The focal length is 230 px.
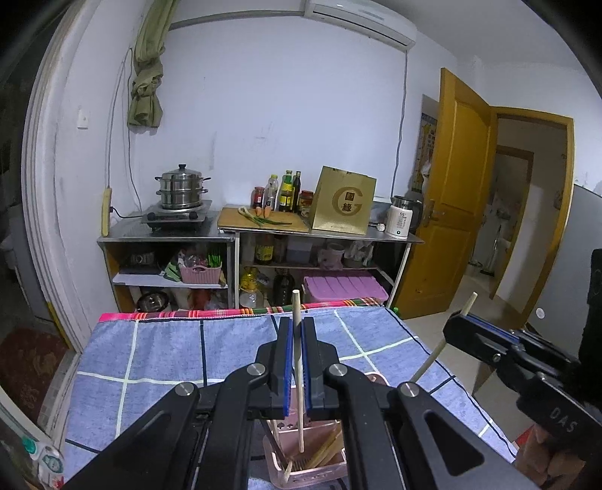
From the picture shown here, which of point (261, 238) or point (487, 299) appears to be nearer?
point (261, 238)

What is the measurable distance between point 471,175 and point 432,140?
433mm

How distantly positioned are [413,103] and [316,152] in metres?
0.932

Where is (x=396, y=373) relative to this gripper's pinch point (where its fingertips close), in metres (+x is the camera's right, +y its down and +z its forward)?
(0.205, 0.193, 0.283)

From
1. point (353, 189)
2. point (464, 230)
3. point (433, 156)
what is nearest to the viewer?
point (353, 189)

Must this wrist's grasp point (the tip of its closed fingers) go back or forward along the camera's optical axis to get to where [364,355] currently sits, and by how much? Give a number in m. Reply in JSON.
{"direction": "forward", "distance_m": 0.328}

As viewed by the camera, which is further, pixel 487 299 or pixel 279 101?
pixel 487 299

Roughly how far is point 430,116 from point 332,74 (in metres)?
0.882

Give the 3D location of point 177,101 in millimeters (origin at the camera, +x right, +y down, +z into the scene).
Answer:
(-757, -1008, 1028)

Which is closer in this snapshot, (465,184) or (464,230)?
(465,184)

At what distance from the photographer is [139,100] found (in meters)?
0.858

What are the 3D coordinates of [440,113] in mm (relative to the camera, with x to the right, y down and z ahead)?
(903, -957, 1028)

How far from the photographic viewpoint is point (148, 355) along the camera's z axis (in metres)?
0.357

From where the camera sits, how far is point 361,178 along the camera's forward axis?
1.053 metres

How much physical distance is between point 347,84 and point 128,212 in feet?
5.413

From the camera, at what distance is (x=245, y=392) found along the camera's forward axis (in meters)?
0.069

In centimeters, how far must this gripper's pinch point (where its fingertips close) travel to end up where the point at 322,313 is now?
44.5

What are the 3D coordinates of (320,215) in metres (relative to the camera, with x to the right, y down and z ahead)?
(0.107, -0.241, 1.137)

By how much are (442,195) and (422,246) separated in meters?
0.386

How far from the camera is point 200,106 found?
3.576ft

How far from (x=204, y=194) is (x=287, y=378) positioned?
148.5cm

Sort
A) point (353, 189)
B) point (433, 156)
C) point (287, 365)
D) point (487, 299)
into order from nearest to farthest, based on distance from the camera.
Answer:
point (287, 365) → point (353, 189) → point (433, 156) → point (487, 299)

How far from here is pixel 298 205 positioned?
145.1 cm

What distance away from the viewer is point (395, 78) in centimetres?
119.4

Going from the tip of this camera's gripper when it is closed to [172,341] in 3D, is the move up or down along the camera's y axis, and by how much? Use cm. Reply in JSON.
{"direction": "down", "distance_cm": 12.4}

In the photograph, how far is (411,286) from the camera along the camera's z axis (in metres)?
1.540

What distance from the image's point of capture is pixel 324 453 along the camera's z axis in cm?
20.0
